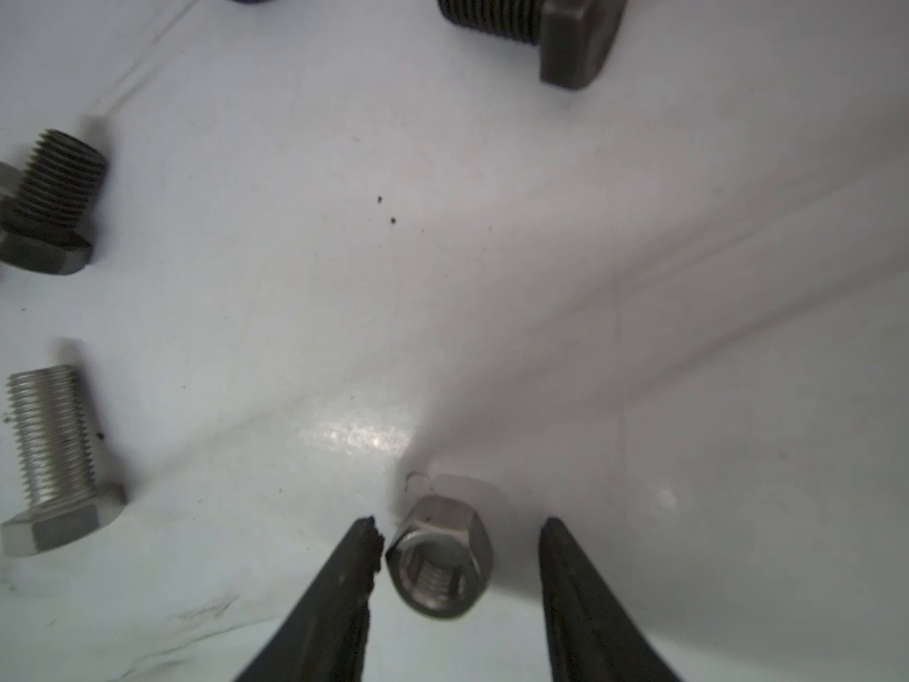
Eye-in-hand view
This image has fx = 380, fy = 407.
### What would you say the width of the silver nut seen at column 439, row 555 is? (in metres)
0.024

